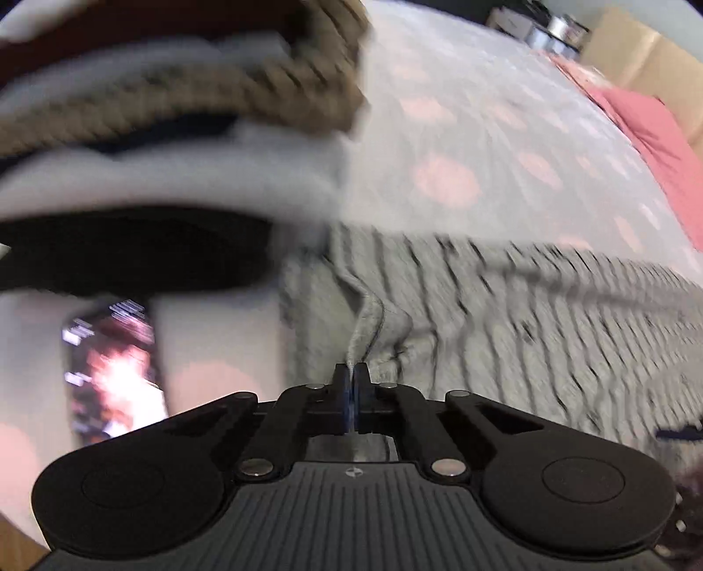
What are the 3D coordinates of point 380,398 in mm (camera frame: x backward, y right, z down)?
(-103, 9, 34)

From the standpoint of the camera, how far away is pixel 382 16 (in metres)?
0.679

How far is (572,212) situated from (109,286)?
45.4 cm

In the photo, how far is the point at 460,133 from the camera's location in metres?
0.343

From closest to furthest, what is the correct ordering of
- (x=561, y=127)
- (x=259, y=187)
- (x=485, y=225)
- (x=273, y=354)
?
(x=259, y=187) < (x=273, y=354) < (x=485, y=225) < (x=561, y=127)

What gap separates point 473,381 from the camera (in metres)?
0.185

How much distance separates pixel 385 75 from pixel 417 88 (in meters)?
0.050

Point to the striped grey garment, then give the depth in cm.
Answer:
(505,316), 21.0 cm

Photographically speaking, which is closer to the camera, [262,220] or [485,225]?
[262,220]

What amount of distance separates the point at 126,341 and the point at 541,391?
0.265 m

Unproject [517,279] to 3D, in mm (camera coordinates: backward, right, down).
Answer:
(-226, 124, -10)

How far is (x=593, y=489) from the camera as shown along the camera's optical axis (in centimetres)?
4.2

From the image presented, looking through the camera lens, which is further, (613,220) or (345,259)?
(613,220)

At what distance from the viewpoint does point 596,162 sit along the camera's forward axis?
44.8 centimetres

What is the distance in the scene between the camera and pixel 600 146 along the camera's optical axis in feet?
1.712

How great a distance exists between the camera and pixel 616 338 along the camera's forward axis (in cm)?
22.5

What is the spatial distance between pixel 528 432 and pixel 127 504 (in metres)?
0.087

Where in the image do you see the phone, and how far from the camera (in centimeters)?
[114,369], 14.9 centimeters

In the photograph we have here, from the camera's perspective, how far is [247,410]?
0.083 meters
